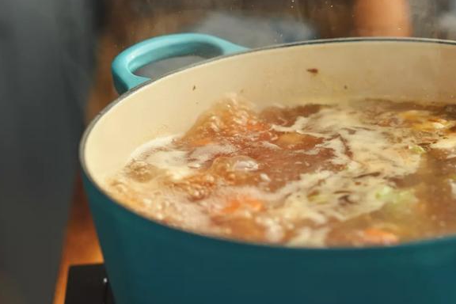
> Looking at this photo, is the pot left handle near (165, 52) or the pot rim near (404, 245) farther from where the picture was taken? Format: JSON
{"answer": "pot left handle"}
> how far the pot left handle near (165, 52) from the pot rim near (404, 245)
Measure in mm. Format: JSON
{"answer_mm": 262}
